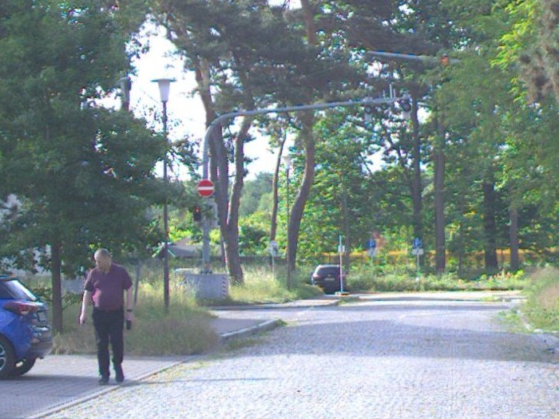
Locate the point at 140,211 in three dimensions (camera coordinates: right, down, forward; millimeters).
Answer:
(-2491, 46, 49093)

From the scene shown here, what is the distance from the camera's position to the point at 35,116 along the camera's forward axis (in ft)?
162

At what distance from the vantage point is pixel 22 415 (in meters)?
28.9

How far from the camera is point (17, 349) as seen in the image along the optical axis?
37.5 metres

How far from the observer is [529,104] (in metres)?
45.3

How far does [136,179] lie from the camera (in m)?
50.0

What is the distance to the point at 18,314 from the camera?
37486 mm

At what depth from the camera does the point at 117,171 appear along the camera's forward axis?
49700 mm

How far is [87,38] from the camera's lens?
49.3 meters

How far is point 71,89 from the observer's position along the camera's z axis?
164 ft
